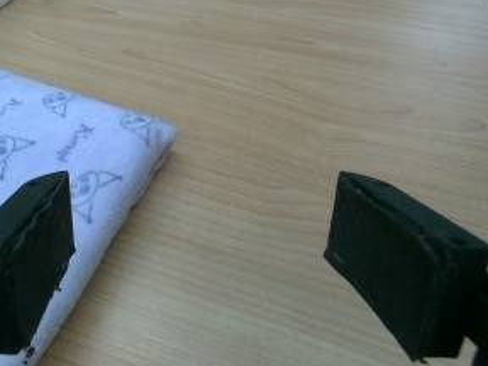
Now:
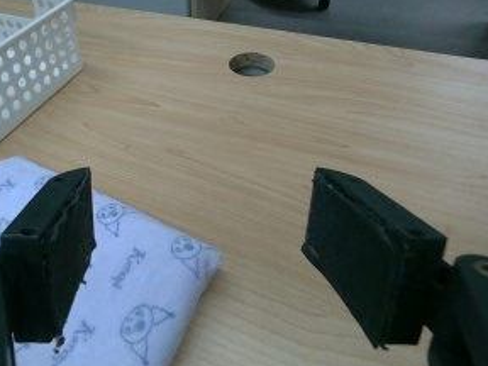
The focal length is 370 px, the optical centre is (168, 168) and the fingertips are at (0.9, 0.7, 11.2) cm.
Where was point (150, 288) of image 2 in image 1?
[97, 156]
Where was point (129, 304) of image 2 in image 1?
[75, 173]
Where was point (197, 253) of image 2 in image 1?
[148, 124]
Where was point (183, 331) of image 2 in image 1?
[132, 196]
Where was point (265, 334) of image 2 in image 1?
[221, 206]
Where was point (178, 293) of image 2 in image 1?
[127, 158]
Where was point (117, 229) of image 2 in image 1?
[64, 111]
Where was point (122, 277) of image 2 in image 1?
[68, 150]
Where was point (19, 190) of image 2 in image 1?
out of view
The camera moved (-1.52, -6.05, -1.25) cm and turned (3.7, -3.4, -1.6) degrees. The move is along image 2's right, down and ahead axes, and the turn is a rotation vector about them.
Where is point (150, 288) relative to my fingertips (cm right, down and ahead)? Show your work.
Match in image 1: (97, 156)
Lens distortion: small
Corrected for the turn = (97, 156) rotated by (-3.7, 3.4, 1.6) degrees = (120, 178)
Parallax in y = 178 − 288 = -110 px
Pixels from centre = 178 − 168 = 10 px
Depth = (focal length × move down − pixels from centre × move ahead) / parallax = (370 × (-6.05) − 10 × (-1.25)) / (-110) = (-2238.5 − (-12.5)) / (-110) = -2226 / (-110) = 20.2 cm
Right of the camera = (x − centre x) × depth / focal length = (150 − 168) × 20.2 / 370 = -1.0 cm
Down from the camera = (y − centre y) × depth / focal length = (288 − 168) × 20.2 / 370 = 6.6 cm
Offset = (right, down, depth) − fingertips = (-1.0, 6.6, 20.2) − (0.9, 0.7, 11.2) = (-1.9, 5.9, 9.0) cm
If I closed now, would that point be between the fingertips? no
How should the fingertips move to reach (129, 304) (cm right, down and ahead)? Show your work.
Match in image 1: (75, 173)
Lens distortion: small
Corrected for the turn = (75, 173) rotated by (-3.7, 3.4, 1.6) degrees = (97, 194)
Parallax in y = 194 − 304 = -110 px
Pixels from centre = 194 − 168 = 26 px
Depth = (focal length × move down − pixels from centre × move ahead) / parallax = (370 × (-6.05) − 26 × (-1.25)) / (-110) = (-2238.5 − (-32.5)) / (-110) = -2206 / (-110) = 20.1 cm
Right of the camera = (x − centre x) × depth / focal length = (129 − 168) × 20.1 / 370 = -2.1 cm
Down from the camera = (y − centre y) × depth / focal length = (304 − 168) × 20.1 / 370 = 7.4 cm
Offset = (right, down, depth) − fingertips = (-2.1, 7.4, 20.1) − (0.9, 0.7, 11.2) = (-3.0, 6.7, 8.9) cm
If I closed now, would that point be between the fingertips? no
